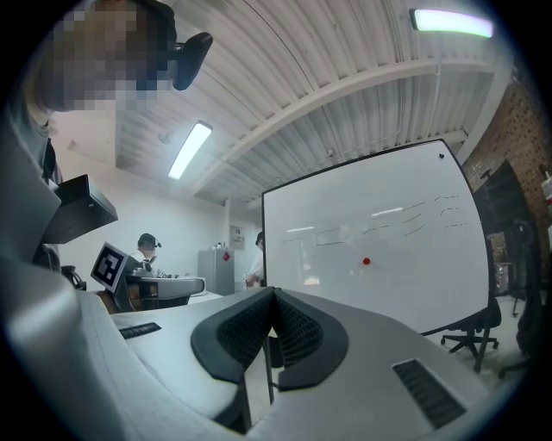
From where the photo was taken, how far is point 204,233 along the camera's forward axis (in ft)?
10.774

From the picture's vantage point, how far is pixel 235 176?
117.12 inches

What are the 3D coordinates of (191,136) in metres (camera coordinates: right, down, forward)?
(-1.076, -1.074, 1.337)

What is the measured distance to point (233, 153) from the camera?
6.743ft

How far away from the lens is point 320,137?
6.751 ft

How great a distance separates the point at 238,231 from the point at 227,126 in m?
2.843

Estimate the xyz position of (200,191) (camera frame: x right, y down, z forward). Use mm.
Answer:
(-2103, -803, 3360)

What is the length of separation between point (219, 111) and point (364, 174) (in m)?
2.016

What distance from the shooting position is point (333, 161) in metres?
2.673

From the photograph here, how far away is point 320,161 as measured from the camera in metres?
2.660

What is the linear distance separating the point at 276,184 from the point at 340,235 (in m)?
2.952

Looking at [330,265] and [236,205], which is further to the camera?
[236,205]

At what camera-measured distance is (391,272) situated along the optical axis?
1.653ft

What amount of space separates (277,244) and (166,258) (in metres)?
3.000

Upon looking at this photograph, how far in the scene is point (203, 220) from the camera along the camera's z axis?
3318mm

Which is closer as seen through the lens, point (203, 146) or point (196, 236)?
point (203, 146)

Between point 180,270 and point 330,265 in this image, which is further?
point 180,270
